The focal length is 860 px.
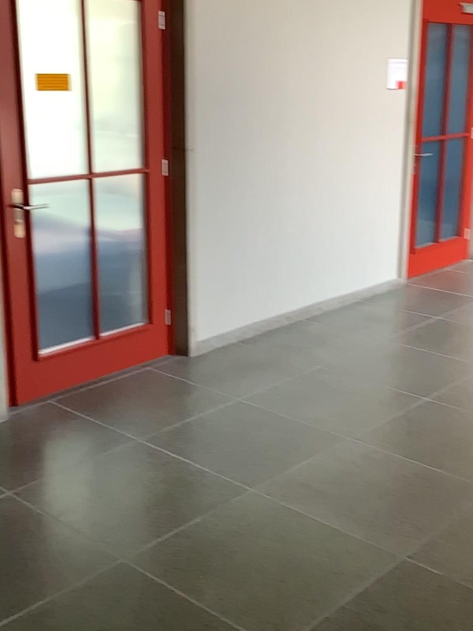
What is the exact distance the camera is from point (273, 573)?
2.89 meters

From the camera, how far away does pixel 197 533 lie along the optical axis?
3132 millimetres

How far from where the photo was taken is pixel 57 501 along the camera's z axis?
334 centimetres

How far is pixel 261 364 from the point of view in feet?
16.0

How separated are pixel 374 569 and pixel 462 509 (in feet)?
1.88

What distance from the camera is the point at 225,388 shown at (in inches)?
178

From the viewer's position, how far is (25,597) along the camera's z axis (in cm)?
274

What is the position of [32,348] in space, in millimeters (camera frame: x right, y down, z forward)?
(-1022, 165, 4301)

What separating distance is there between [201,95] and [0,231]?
1.49 m

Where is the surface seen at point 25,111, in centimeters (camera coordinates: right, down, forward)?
(-100, -96, 399)

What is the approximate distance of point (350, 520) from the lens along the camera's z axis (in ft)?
10.6

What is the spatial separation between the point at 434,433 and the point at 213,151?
202 cm

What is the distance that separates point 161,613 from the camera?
267 cm

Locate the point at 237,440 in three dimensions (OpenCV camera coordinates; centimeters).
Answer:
(1, 57, 390)

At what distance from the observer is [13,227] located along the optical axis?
156 inches
